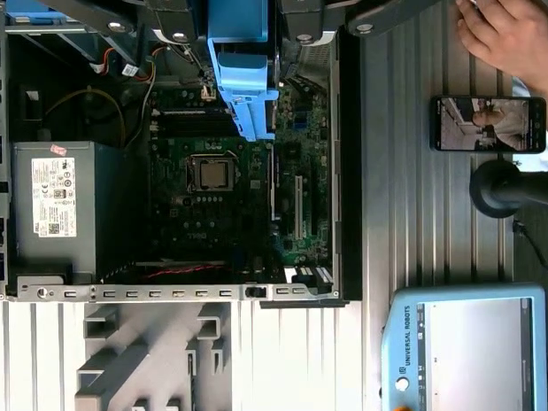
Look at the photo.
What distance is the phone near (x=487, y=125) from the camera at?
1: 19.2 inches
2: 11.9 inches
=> 1
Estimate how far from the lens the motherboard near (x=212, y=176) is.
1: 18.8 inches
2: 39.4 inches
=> 1
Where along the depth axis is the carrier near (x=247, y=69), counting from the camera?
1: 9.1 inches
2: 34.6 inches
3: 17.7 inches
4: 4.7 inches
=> 4
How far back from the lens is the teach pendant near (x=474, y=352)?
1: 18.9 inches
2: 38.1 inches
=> 1
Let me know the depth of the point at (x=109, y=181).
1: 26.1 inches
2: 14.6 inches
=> 2
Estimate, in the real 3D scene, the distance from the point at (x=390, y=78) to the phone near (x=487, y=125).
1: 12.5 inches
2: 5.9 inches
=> 2
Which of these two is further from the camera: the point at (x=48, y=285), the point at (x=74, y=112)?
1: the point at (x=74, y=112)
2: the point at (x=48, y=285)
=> 1
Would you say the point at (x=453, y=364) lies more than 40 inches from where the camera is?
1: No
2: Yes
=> 1
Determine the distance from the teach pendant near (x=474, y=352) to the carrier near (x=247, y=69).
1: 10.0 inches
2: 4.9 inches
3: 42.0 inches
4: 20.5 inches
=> 4
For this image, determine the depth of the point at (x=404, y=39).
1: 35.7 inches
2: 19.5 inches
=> 2
